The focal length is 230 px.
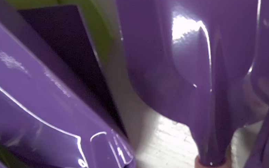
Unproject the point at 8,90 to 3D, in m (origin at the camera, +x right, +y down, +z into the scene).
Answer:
(-0.044, 0.002, 0.105)

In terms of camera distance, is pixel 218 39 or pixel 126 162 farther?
pixel 126 162

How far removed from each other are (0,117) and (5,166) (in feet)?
0.12

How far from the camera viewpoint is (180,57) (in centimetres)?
9.0

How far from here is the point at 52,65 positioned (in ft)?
0.31

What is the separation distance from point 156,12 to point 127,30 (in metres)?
0.01

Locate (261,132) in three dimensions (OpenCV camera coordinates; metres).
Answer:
(0.052, 0.019, 0.087)

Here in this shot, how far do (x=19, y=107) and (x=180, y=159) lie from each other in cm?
7.4

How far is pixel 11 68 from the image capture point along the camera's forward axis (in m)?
0.10

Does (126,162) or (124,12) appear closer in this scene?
(124,12)

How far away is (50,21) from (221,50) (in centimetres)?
6.3

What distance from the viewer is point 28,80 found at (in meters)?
0.10

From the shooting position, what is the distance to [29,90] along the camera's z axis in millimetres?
102

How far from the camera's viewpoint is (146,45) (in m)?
0.09

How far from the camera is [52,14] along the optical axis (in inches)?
3.74

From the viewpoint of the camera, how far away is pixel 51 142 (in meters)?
0.12
